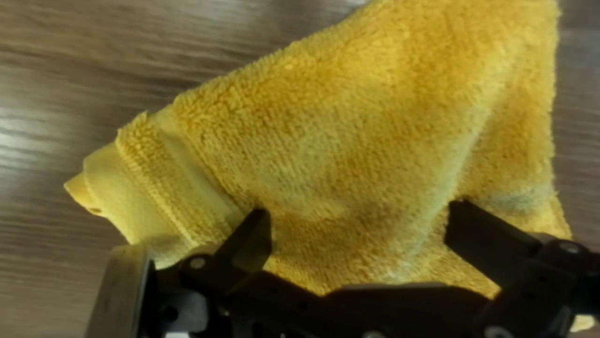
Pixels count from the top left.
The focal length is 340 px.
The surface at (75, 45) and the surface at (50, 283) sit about 109 mm from each other.
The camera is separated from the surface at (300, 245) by 152 mm.
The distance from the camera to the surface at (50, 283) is 158 mm.
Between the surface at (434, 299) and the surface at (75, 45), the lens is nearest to the surface at (434, 299).
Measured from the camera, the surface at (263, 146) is 133 mm away.
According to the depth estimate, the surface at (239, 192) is 142 mm from the camera.
